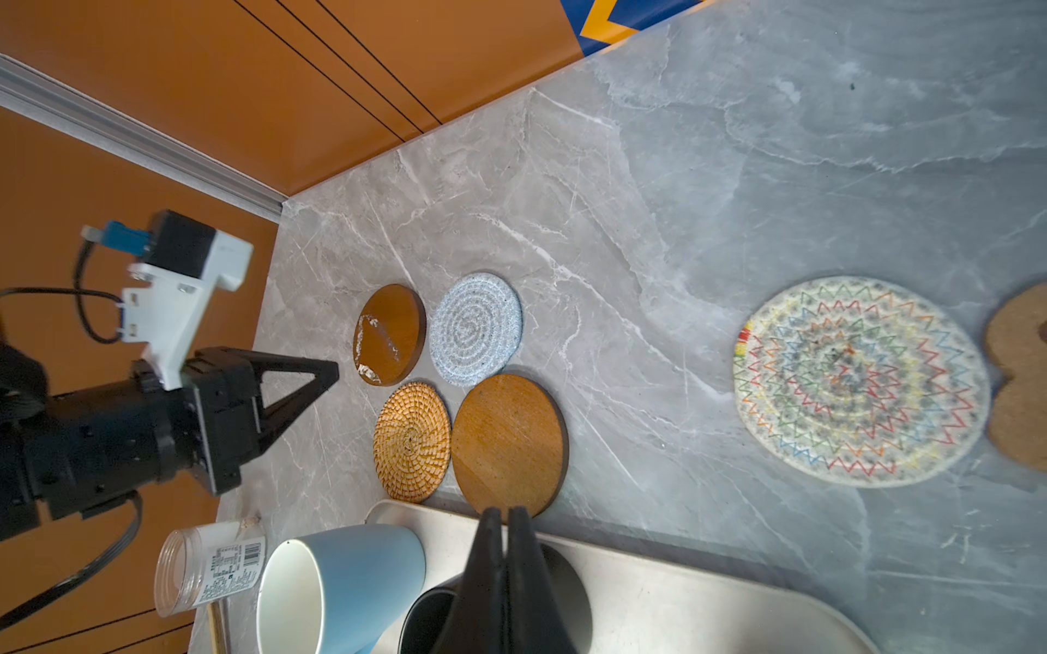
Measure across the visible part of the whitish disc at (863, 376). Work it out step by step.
Actual size: about 10.5 cm
Opposite edges: (839, 483), (885, 281)
Size in the image = sqrt((885 - 839)^2 + (483 - 281)^2) = 207 px
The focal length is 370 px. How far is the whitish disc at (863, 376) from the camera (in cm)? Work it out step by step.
Depth = focal length * actual size / size in the image = 370 * 10.5 / 207 = 18.8 cm
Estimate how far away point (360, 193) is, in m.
0.527
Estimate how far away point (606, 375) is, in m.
0.277
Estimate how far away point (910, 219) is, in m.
0.205
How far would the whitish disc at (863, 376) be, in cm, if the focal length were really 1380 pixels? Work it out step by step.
Depth = focal length * actual size / size in the image = 1380 * 10.5 / 207 = 70.0 cm
